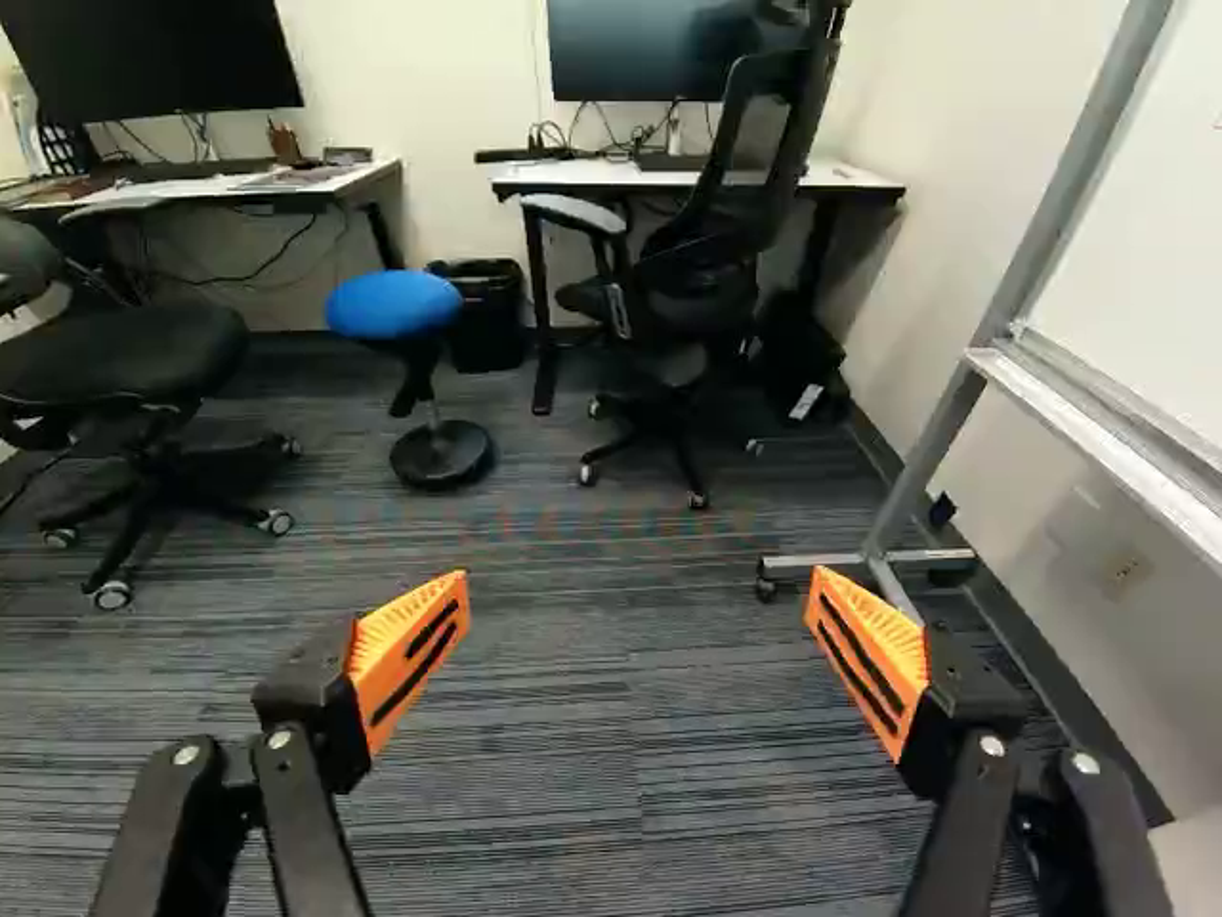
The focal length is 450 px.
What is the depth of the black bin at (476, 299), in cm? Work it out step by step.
True size ≈ 45.4 cm
Edge pixels: (474, 259), (482, 372)
Apparent size = √((482 - 474)² + (372 - 259)²) = 113 px
Depth = focal length · true size / apparent size = 450 · 45.4 / 113 = 180.8 cm
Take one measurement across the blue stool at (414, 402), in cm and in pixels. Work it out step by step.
True size ≈ 59.8 cm
Edge pixels: (386, 272), (432, 487)
Apparent size = √((432 - 386)² + (487 - 272)²) = 220 px
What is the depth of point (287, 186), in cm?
127.3
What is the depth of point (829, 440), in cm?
167.2
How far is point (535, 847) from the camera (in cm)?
77.5
